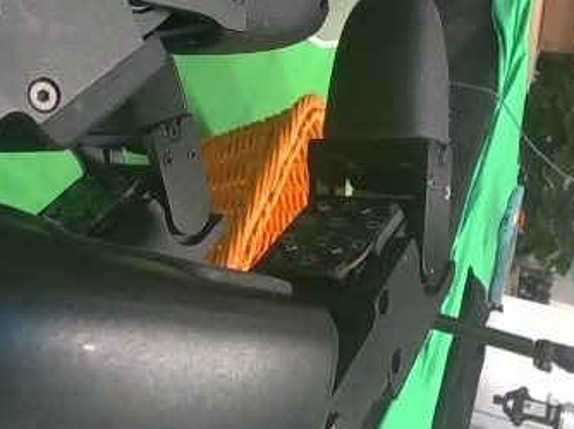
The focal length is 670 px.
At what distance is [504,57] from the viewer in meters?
1.150

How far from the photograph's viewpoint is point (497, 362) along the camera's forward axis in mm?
1826

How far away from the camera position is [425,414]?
3.327 ft

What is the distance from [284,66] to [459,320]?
499 mm

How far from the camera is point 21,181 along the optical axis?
0.316 meters

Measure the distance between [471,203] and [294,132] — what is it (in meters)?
0.742

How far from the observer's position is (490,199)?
1.288 meters

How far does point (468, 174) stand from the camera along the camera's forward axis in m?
1.052

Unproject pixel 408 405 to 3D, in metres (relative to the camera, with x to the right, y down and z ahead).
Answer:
(0.169, 0.264, 0.935)

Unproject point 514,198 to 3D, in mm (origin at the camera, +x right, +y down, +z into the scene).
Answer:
(594, -42, 1703)

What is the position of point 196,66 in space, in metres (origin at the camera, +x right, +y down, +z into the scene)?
(-0.058, -0.097, 0.434)

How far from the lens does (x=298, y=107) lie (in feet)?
1.258

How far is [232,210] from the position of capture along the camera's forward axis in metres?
0.352

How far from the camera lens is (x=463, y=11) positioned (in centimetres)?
117.6

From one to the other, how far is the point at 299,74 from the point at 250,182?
0.250 metres
